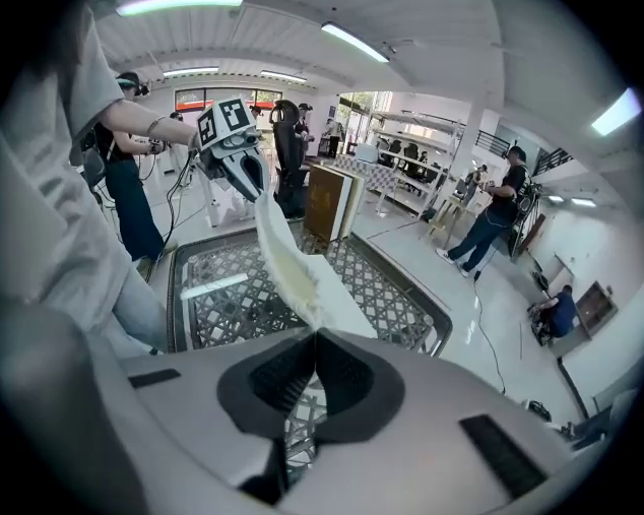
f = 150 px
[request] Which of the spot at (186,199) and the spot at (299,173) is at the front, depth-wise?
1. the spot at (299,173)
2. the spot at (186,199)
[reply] 1
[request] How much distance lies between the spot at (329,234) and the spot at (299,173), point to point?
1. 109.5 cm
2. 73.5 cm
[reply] 2
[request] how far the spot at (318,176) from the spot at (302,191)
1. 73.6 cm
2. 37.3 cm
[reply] 1
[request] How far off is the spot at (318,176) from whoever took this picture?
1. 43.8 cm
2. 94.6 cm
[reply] 1
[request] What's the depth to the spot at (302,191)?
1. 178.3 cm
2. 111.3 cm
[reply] 2
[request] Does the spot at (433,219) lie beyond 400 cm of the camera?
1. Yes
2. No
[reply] 2
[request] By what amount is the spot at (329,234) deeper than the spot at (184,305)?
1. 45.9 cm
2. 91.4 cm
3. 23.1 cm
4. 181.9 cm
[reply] 3
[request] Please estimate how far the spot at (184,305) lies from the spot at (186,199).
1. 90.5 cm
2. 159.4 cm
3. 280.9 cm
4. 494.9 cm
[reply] 3
